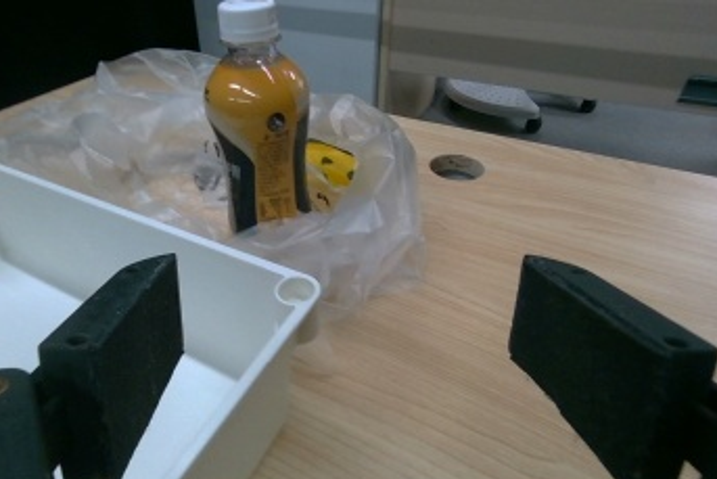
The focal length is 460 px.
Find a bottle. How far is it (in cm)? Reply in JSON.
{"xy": [256, 84], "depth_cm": 23.5}
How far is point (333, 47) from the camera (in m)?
1.477
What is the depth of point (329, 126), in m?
0.321
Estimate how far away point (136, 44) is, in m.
1.525
